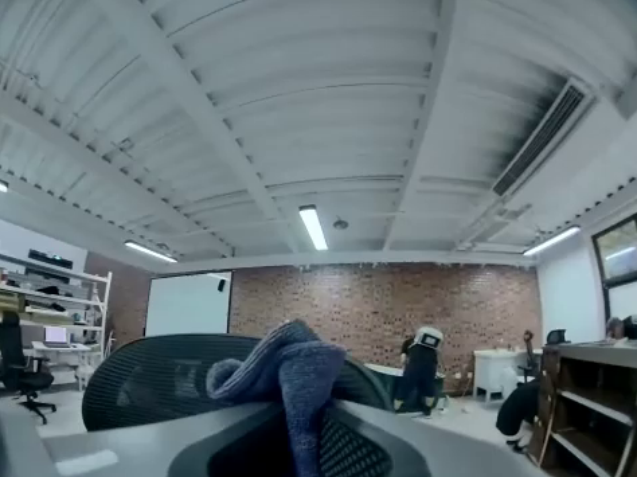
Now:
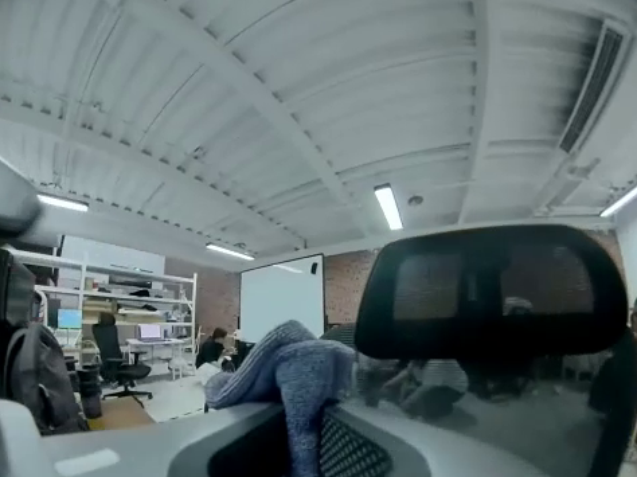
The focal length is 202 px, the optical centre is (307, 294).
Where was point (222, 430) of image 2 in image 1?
on the gripper
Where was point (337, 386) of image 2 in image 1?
on the gripper
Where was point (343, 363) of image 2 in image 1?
on the gripper
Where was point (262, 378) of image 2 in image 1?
on the gripper
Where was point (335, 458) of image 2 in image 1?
on the gripper
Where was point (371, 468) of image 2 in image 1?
on the gripper
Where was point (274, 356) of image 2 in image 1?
on the gripper
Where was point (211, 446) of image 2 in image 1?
on the gripper
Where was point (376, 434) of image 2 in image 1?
on the gripper
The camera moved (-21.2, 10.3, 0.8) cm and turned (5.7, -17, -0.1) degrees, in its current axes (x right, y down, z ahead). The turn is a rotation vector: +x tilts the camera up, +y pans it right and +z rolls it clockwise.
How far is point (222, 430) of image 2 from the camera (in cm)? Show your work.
Match in image 1: it moves with the camera, so can't triangulate
Depth by eye: about 6.3 cm
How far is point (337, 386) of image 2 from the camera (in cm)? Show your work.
Match in image 1: it moves with the camera, so can't triangulate
Depth by eye: about 9.3 cm
